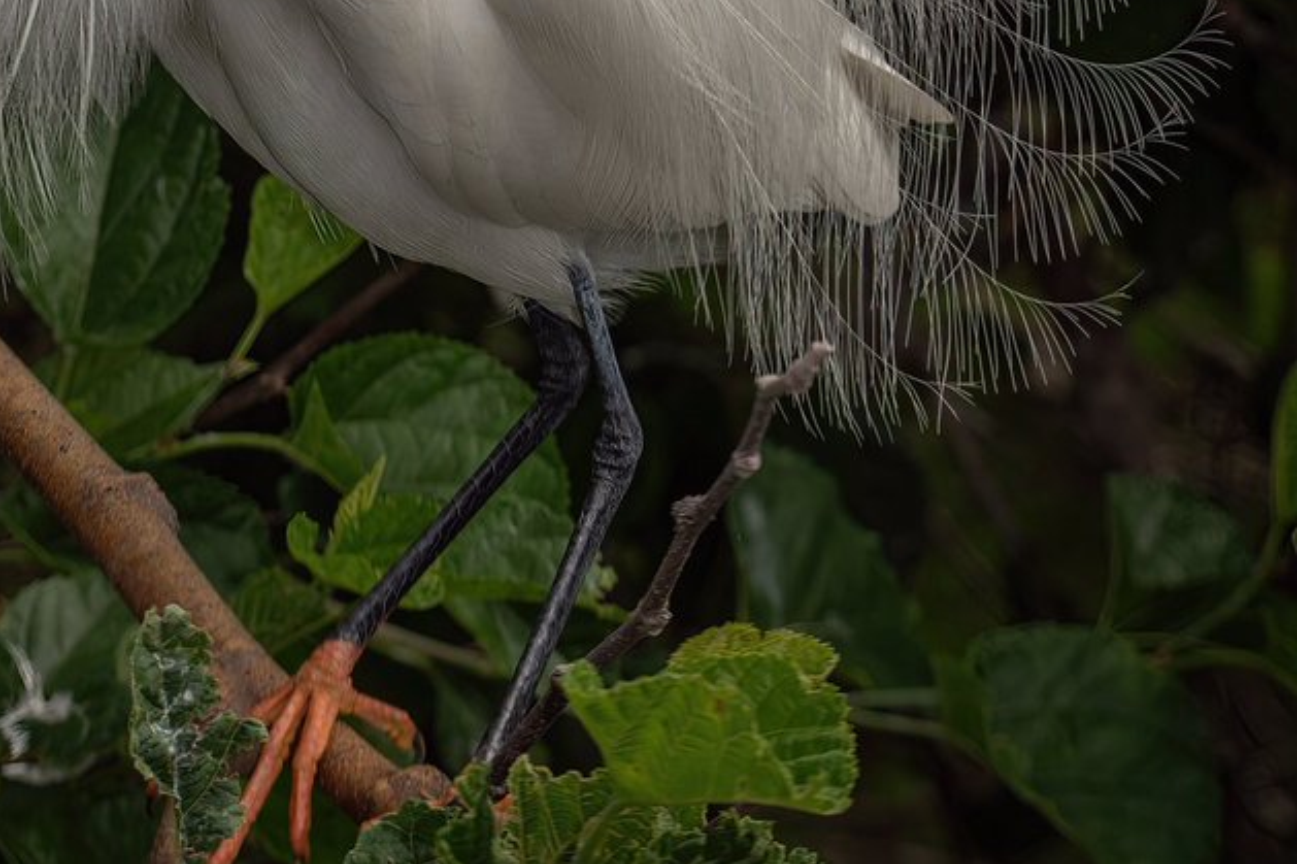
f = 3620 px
Determine whether the green leaf near 190,763 or the spot at 735,190 is closer to the camera. Reply in plain English. -> The green leaf near 190,763 sits closer.
How far into the scene is the spot at 178,753, counting from the camera in cm? Reply in plain English. -> The camera is 89.4cm from the spot at 178,753.
Can you measure the thin twig near 685,541 to the green leaf near 190,763 in cm? Reply in plain English. -> Around 14.3cm, point to point.
